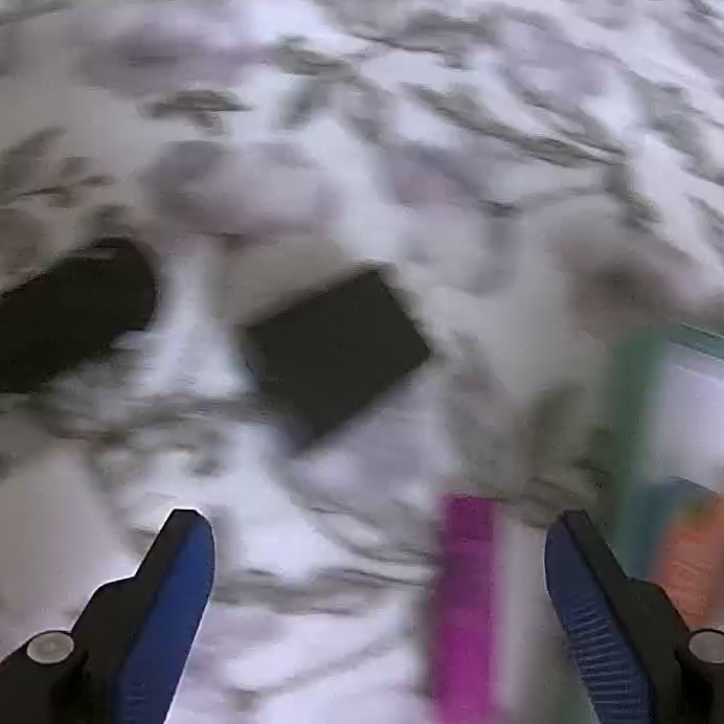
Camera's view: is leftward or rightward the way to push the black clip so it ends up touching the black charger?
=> Rightward.
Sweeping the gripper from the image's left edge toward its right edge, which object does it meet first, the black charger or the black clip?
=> The black clip.
